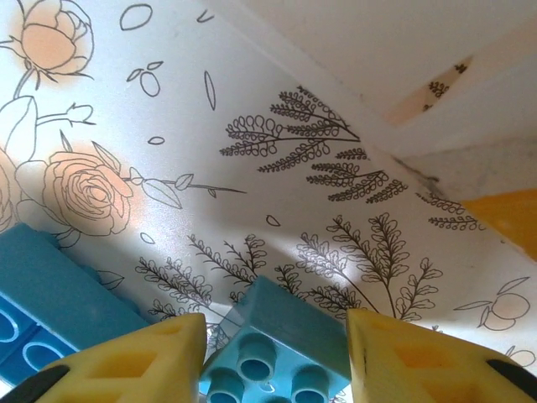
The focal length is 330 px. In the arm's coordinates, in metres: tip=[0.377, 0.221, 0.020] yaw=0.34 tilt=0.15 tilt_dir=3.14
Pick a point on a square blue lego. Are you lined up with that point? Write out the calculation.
Square blue lego: at (288, 353)
Going straight down, the gripper lands at: (275, 326)
Offset right in the image ~ 0.005 m
Offset up in the image ~ 0.001 m
Image right, in the arm's axes = (cos(yaw), sin(yaw)) = (cos(0.34), sin(0.34)) = (0.943, 0.333)
Image up, in the arm's axes = (-sin(yaw), cos(yaw)) = (-0.333, 0.943)
Move = offset right * image right + offset up * image up = 0.005 * (0.943, 0.333) + 0.001 * (-0.333, 0.943) = (0.004, 0.003) m
Goal = tip + move = (0.377, 0.221) + (0.004, 0.003) = (0.381, 0.224) m
Length of the move = sqrt(0.004**2 + 0.003**2) = 0.005 m
Lined up (within 0.02 m)? 0.005 < 0.02, so yes
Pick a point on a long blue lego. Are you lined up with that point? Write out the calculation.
Long blue lego: at (59, 312)
Going straight down, the gripper lands at: (275, 326)
Offset right in the image ~ -0.056 m
Offset up in the image ~ 0.009 m
Image right, in the arm's axes = (cos(yaw), sin(yaw)) = (cos(0.34), sin(0.34)) = (0.943, 0.333)
Image up, in the arm's axes = (-sin(yaw), cos(yaw)) = (-0.333, 0.943)
Move = offset right * image right + offset up * image up = -0.056 * (0.943, 0.333) + 0.009 * (-0.333, 0.943) = (-0.056, -0.010) m
Goal = tip + move = (0.377, 0.221) + (-0.056, -0.010) = (0.321, 0.211) m
Length of the move = sqrt((-0.056)**2 + (-0.010)**2) = 0.057 m
Lined up (within 0.02 m)? 0.057 >= 0.02, so no
